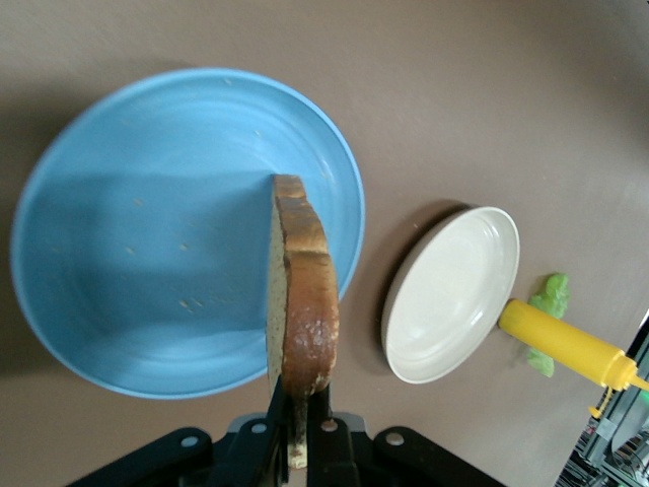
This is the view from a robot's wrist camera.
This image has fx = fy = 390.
Where in the image can you see a slice?
(302, 305)
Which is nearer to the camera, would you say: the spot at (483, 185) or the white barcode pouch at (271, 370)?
no white barcode pouch visible
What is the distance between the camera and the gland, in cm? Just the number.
not visible
